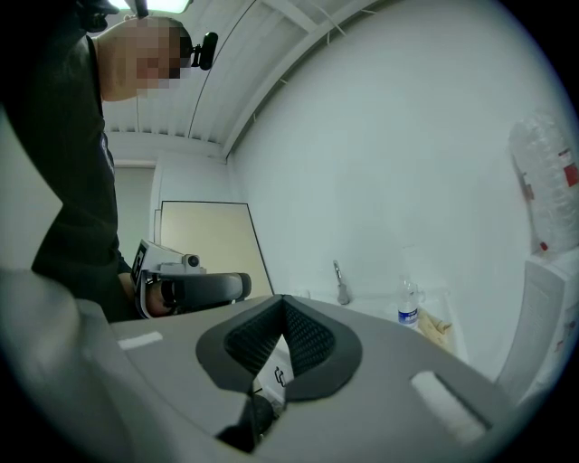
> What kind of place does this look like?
It looks like a plain white-walled utility or wash area with a sink.
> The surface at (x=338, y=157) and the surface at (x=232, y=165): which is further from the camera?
surface at (x=232, y=165)
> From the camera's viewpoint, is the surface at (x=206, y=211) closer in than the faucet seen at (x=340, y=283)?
no
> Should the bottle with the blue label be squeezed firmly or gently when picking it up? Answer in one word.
Gently
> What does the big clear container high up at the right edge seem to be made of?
Clear plastic
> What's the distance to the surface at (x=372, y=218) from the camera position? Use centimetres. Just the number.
61.4
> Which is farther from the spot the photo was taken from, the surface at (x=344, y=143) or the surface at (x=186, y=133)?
surface at (x=186, y=133)
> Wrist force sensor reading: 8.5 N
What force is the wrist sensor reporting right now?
8.5 N
